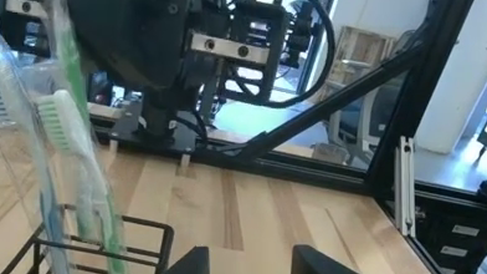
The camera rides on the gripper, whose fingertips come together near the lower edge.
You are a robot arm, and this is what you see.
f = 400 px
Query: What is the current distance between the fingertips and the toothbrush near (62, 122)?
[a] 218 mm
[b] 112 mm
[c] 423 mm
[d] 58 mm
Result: b
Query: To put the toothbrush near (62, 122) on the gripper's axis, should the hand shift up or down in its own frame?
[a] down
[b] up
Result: b
